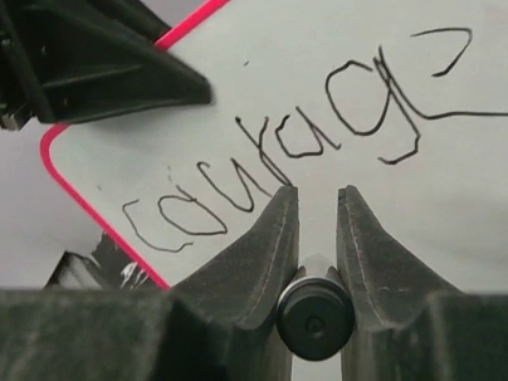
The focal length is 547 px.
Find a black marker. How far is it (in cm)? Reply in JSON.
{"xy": [315, 313], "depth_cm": 9.2}
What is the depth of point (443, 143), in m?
0.267
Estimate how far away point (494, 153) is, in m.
0.264
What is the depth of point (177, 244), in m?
0.341
